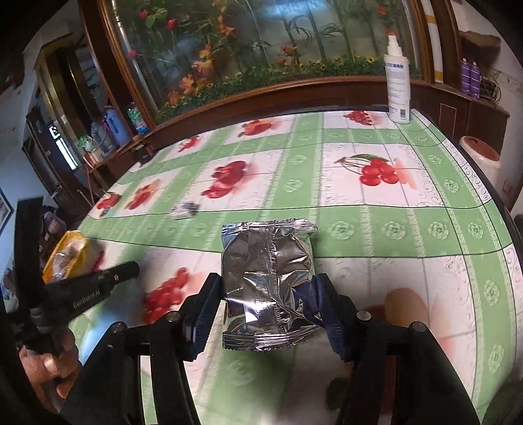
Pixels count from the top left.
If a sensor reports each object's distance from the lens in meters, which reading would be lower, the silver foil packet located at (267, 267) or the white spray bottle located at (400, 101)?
the silver foil packet
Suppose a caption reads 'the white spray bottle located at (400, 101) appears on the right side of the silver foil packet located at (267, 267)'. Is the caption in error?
no
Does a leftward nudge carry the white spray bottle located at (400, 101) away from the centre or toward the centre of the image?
toward the centre
